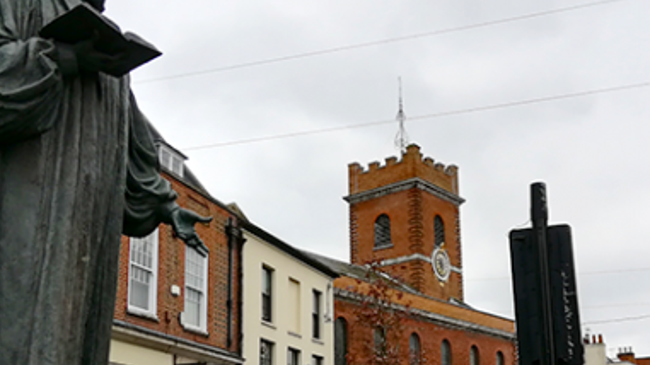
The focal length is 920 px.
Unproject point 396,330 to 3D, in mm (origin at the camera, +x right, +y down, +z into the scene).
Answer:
(2812, 5793, 36146)

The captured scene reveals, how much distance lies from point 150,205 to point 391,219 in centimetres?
5800

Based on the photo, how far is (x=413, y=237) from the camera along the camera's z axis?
195 feet

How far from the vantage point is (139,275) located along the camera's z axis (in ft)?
65.9

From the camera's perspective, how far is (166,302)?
20.8m

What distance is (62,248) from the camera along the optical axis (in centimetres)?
286

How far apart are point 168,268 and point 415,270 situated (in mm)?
39050

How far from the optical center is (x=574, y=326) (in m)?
6.52

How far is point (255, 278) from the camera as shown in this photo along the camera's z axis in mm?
25899

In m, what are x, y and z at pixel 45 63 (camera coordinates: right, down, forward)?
(-0.85, -0.36, 2.80)

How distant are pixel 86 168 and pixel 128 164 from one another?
0.44 m

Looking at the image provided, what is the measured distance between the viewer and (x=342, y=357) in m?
42.1

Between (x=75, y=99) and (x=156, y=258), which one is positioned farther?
(x=156, y=258)

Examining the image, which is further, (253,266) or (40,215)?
(253,266)

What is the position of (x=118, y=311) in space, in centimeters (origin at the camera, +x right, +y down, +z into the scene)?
(-431, 269, 1920)

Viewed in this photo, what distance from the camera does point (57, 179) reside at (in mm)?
2935

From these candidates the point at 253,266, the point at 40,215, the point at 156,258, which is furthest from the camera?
the point at 253,266

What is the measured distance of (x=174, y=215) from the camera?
137 inches

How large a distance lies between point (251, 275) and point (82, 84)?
2278 centimetres

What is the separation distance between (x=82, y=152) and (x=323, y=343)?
28590mm

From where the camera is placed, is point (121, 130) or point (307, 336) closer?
point (121, 130)

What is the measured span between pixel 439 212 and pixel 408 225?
358cm

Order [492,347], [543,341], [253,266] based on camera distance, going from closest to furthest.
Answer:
[543,341]
[253,266]
[492,347]
